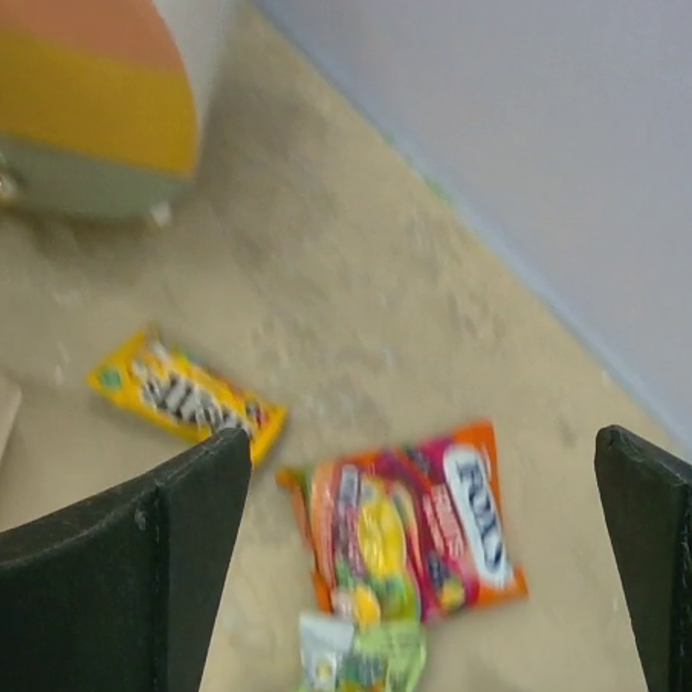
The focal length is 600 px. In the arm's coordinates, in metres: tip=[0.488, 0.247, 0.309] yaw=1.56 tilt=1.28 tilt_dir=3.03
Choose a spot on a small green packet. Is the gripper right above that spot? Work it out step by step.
Small green packet: pixel (359, 668)
Spot straight below the gripper: (300, 546)
Gap right in the picture: about 0.037 m
Gap up in the picture: about -0.074 m
Picture right, in the arm's axes = (cos(yaw), sin(yaw)) = (cos(1.56), sin(1.56)) = (0.011, 1.000)
Picture up, in the arm's axes = (-sin(yaw), cos(yaw)) = (-1.000, 0.011)
Move = gap right * picture right + gap up * picture up = 0.037 * (0.011, 1.000) + (-0.074) * (-1.000, 0.011) = (0.074, 0.036) m
Target = tip + move = (0.488, 0.247) + (0.074, 0.036) = (0.562, 0.283) m
Distance to move = sqrt(0.074^2 + 0.036^2) = 0.082 m
Lined up (within 0.02 m)? 0.082 >= 0.02, so no
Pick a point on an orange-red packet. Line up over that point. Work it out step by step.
Orange-red packet: pixel (400, 520)
Spot straight below the gripper: (300, 546)
Gap right in the picture: about 0.062 m
Gap up in the picture: about 0.016 m
Picture right, in the arm's axes = (cos(yaw), sin(yaw)) = (cos(1.56), sin(1.56)) = (0.011, 1.000)
Picture up, in the arm's axes = (-sin(yaw), cos(yaw)) = (-1.000, 0.011)
Move = gap right * picture right + gap up * picture up = 0.062 * (0.011, 1.000) + 0.016 * (-1.000, 0.011) = (-0.015, 0.062) m
Target = tip + move = (0.488, 0.247) + (-0.015, 0.062) = (0.473, 0.309) m
Distance to move = sqrt((-0.015)^2 + 0.062^2) = 0.064 m
Lined up already (within 0.02 m)? 0.064 >= 0.02, so no
